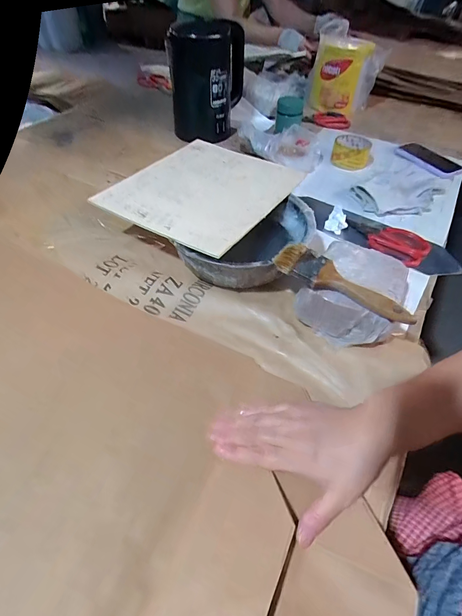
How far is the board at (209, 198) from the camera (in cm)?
56.6
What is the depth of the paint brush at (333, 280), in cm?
41.5
